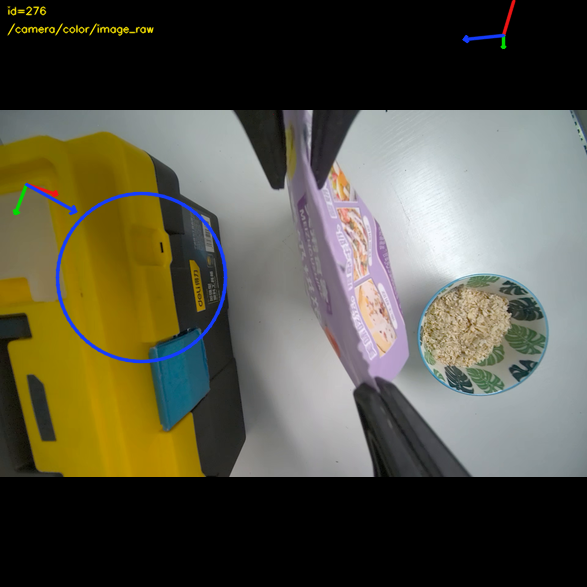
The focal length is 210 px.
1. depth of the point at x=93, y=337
13.6 cm
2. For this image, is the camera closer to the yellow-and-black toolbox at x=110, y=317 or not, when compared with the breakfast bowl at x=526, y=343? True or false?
true
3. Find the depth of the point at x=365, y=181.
26.8 cm
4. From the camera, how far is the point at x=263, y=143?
6.7 cm
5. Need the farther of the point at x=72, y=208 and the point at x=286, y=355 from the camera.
the point at x=286, y=355
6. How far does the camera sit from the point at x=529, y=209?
24.4 cm
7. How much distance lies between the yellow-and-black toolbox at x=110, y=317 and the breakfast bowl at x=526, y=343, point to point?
38.2 cm
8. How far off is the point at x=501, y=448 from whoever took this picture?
27.7 cm
